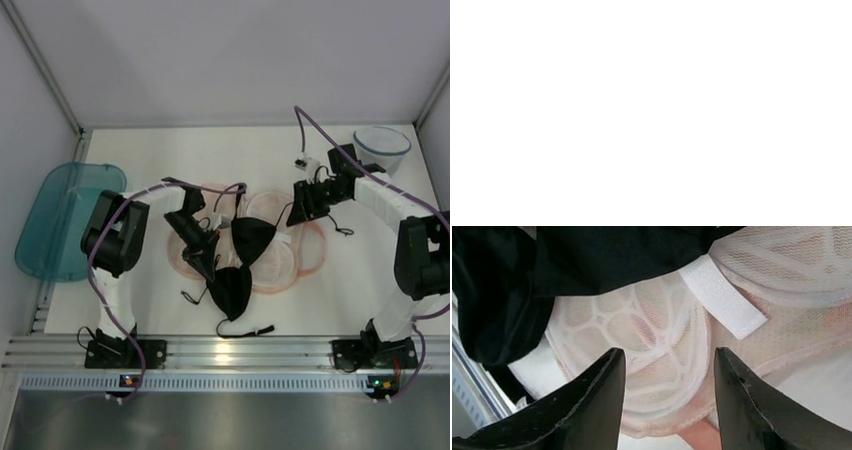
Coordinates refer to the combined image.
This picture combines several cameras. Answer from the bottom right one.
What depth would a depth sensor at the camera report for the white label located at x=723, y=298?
20.6 cm

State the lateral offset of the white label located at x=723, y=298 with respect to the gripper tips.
2.8 cm right

